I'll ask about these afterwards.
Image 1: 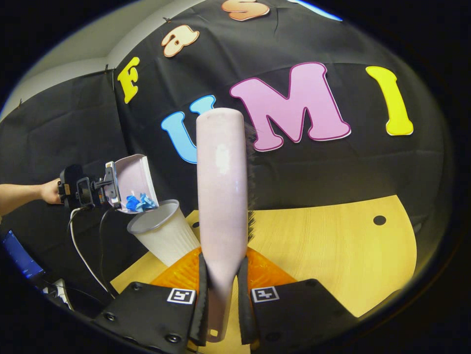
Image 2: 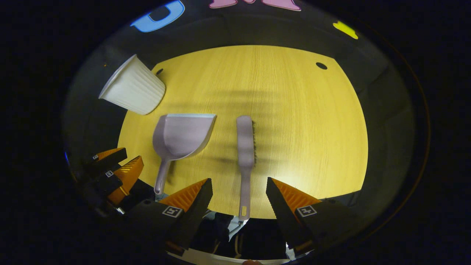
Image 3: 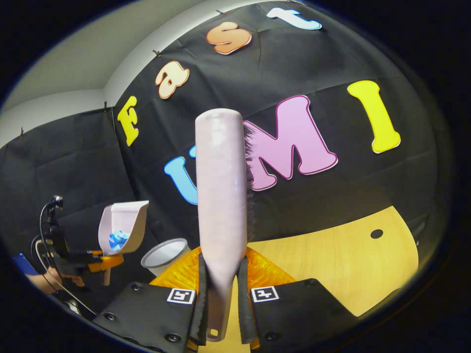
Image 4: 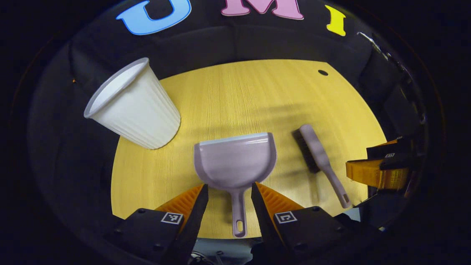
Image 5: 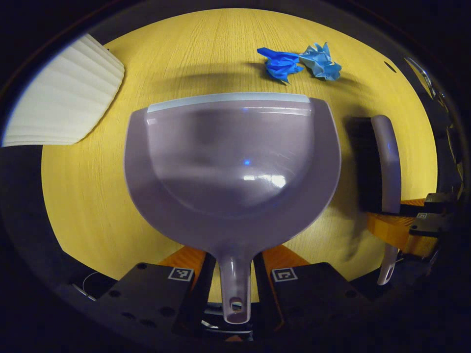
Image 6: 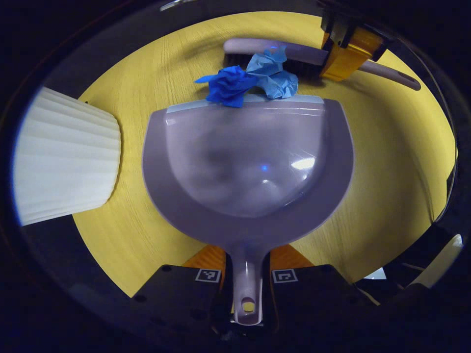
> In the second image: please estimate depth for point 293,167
Depth: 24.6 cm.
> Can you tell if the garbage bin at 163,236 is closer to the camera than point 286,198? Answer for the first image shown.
Yep
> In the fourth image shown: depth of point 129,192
Point 129,192 sits about 26.7 cm away.
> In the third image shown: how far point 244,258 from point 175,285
Somewhere around 5.8 cm.
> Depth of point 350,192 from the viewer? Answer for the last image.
That's 15.8 cm.
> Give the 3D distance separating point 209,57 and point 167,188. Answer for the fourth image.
Somewhere around 53.7 cm.
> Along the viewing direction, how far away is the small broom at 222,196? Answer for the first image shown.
Roughly 10.0 cm from the viewpoint.
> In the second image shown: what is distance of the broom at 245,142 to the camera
Depth: 24.6 cm.
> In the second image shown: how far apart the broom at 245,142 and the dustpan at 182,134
~18.4 cm
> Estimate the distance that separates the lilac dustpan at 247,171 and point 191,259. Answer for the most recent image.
Roughly 10.6 cm.
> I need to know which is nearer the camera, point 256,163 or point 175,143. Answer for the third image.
That's point 256,163.
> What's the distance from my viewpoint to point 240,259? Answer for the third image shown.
10.5 cm.
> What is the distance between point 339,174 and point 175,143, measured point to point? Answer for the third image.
They're about 78.1 cm apart.
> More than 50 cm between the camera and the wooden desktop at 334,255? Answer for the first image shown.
Nope
